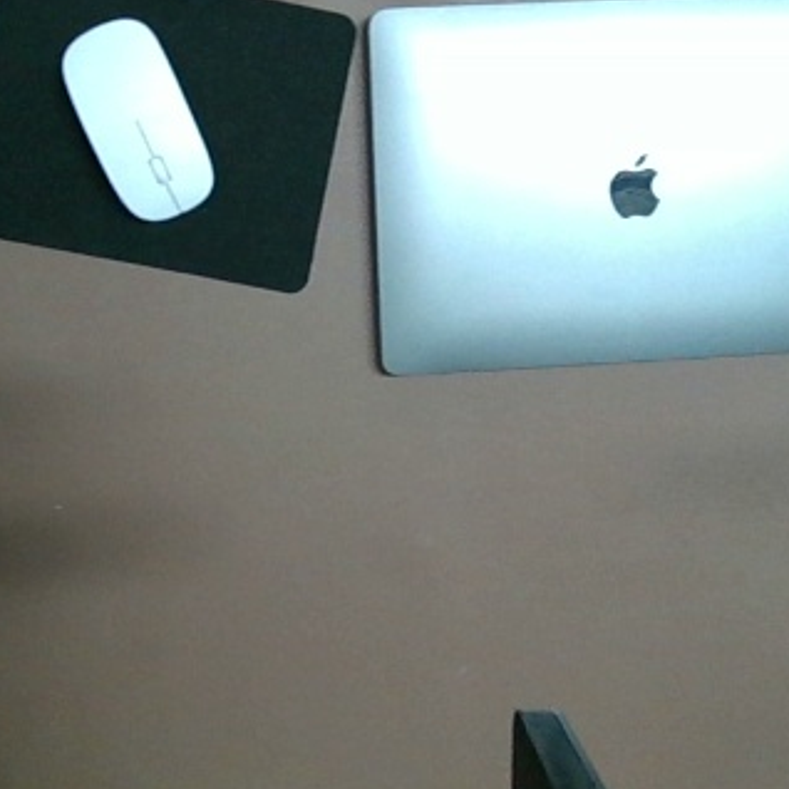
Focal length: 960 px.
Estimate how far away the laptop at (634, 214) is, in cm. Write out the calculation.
Real size ≈ 20.8 cm
Edges: (626, 1), (641, 358)
Size in the image = sqrt((641 - 626)^2 + (358 - 1)^2) = 357 px
Distance = focal length * real size / size in the image = 960 * 20.8 / 357 = 55.9 cm
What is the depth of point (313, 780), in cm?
63.5
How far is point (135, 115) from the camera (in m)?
0.53
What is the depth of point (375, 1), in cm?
54.5
